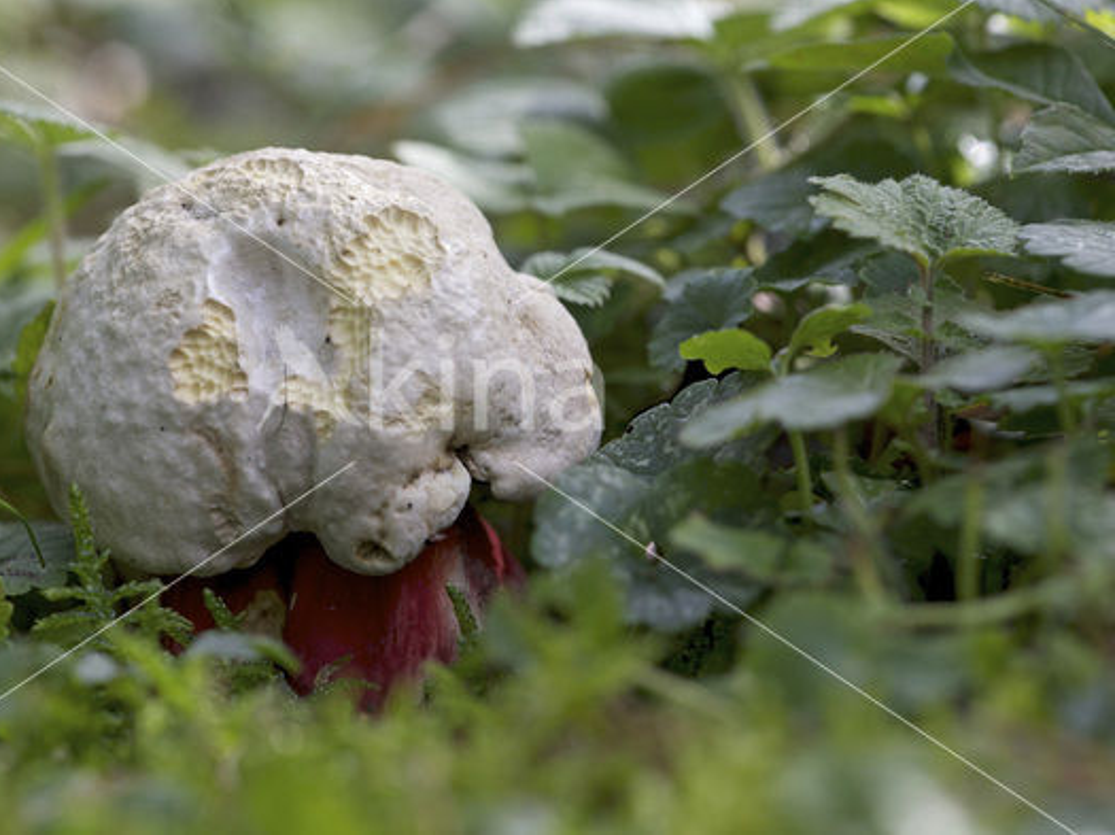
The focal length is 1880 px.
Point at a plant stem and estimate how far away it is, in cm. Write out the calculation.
Pixel: (929, 351)
Endpoints: (927, 264), (933, 447)
Apparent size = sqrt((933 - 927)^2 + (447 - 264)^2) = 183 px
Actual size ≈ 4.8 cm
Depth = focal length * actual size / apparent size = 1880 * 4.8 / 183 = 49.3 cm
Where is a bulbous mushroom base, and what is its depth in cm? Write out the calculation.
Pixel: (362, 606)
Endpoints: (162, 602), (523, 576)
Apparent size = sqrt((523 - 162)^2 + (602 - 576)^2) = 362 px
Actual size ≈ 9.8 cm
Depth = focal length * actual size / apparent size = 1880 * 9.8 / 362 = 50.9 cm
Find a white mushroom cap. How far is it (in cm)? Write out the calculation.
Pixel: (300, 366)
Endpoints: (32, 387), (585, 345)
Apparent size = sqrt((585 - 32)^2 + (387 - 345)^2) = 555 px
Actual size ≈ 14.6 cm
Depth = focal length * actual size / apparent size = 1880 * 14.6 / 555 = 49.5 cm
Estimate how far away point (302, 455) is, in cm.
49.0
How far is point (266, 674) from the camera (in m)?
0.49
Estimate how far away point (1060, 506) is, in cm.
39.9
